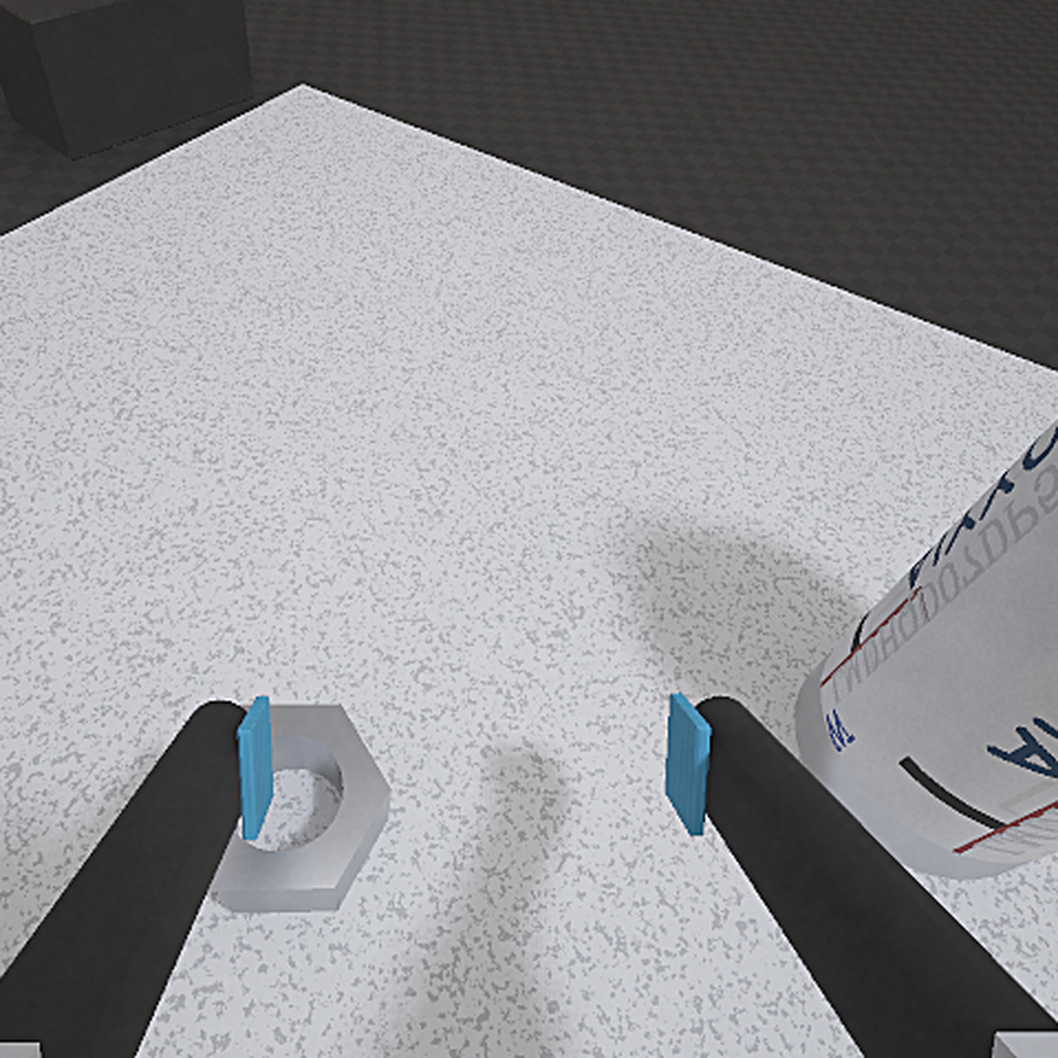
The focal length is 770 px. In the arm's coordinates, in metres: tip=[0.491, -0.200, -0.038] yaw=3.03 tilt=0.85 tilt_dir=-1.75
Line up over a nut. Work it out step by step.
Nut: at (340, 847)
Where the gripper would land if lowered vertically: (444, 835)
Error right in the image ≈ -0.023 m
Error up in the image ≈ -0.009 m
Image right, in the arm's axes = (cos(yaw), sin(yaw)) = (cos(3.03), sin(3.03)) = (-0.994, 0.111)
Image up, in the arm's axes = (-sin(yaw), cos(yaw)) = (-0.111, -0.994)
Move = error right · image right + error up · image up = -0.023 · (-0.994, 0.111) + (-0.009) · (-0.111, -0.994) = (0.024, 0.006) m
New position = tip + move = (0.491, -0.200) + (0.024, 0.006) = (0.515, -0.194) m
Distance to move = √(0.024² + 0.006²) = 0.025 m
Lined up before moving (within 0.02 m)? 0.025 ≥ 0.02, so no
